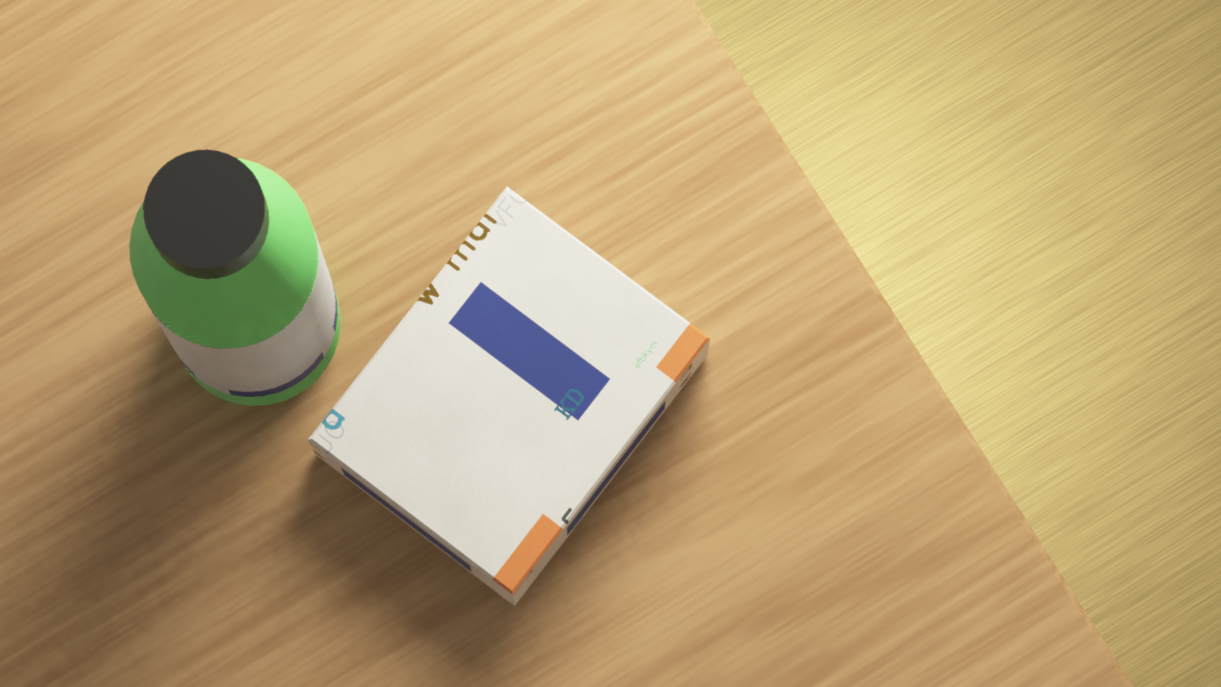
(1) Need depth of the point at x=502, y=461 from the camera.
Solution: approx. 1049 millimeters
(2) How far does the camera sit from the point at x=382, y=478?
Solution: approx. 1048 millimeters
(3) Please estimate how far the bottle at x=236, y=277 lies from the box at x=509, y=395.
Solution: approx. 121 millimeters
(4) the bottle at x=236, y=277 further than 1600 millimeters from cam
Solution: nope
